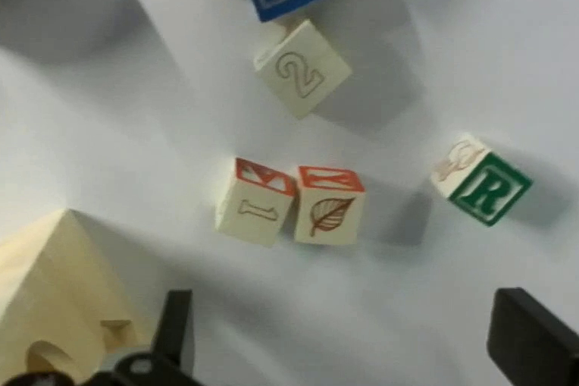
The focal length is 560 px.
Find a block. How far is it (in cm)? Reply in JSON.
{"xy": [480, 182], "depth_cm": 26.2}
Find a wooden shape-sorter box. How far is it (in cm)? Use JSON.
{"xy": [25, 311], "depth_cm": 22.2}
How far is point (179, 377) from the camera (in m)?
0.112
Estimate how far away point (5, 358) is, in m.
0.198
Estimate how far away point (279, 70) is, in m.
0.237
